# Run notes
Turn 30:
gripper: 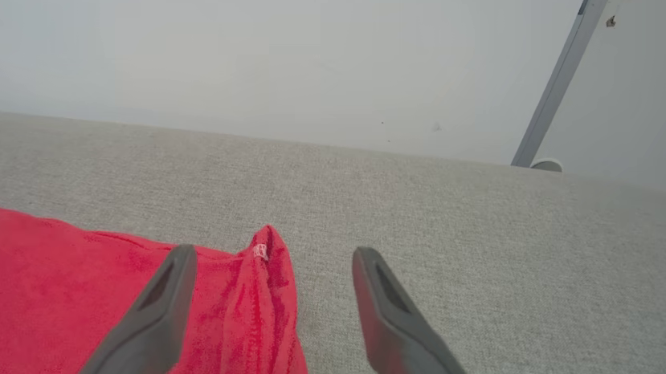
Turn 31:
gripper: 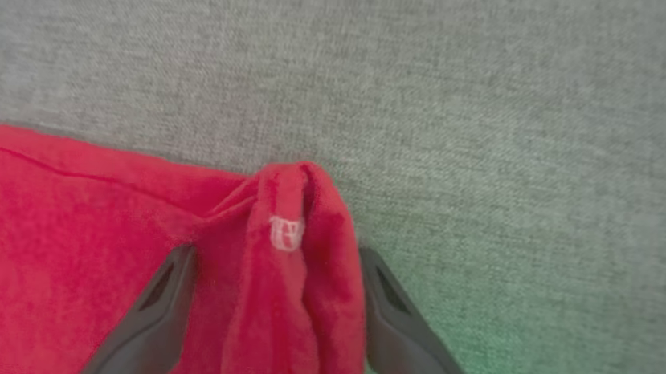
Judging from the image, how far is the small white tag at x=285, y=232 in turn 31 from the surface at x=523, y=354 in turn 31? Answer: Around 6.5 cm, point to point.
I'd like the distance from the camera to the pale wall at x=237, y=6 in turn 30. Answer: It's roughly 42.6 cm from the lens.
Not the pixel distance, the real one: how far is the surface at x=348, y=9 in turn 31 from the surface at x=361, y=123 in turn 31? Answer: Looks like 3.3 cm.
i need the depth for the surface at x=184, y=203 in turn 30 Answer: It's roughly 24.2 cm from the lens.
